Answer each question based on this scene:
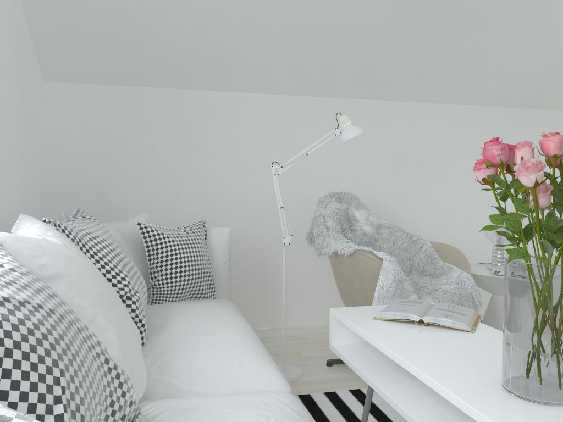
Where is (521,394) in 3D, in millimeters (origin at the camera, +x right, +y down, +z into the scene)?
(534, 409, 1084)

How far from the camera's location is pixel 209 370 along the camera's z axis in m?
1.48

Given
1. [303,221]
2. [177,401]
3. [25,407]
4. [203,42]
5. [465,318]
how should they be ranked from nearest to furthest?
[25,407], [177,401], [465,318], [203,42], [303,221]

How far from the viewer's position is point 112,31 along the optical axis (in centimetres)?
271

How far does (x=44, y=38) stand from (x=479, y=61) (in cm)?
272

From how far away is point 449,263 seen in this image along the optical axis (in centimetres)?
270

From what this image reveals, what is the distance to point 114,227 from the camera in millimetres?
2239

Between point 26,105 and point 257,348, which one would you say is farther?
point 26,105

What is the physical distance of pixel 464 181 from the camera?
373cm

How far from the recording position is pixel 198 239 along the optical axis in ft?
7.87

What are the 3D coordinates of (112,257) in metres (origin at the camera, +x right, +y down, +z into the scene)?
(-0.58, 0.16, 1.67)

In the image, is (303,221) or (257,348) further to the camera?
(303,221)

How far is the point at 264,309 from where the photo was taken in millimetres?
3386

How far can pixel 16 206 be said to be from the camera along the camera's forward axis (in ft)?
7.80

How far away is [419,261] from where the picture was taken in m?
2.77

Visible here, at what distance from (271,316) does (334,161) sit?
1179mm

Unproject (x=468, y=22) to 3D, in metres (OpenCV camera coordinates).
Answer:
(1.15, -1.15, 2.98)

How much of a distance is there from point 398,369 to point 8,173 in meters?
1.90

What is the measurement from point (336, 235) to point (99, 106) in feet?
5.58

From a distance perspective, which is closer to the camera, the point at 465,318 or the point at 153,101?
the point at 465,318

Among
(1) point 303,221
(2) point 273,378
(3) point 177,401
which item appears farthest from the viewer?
(1) point 303,221

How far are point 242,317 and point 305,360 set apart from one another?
0.77 metres

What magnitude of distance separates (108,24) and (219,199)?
1.24 meters
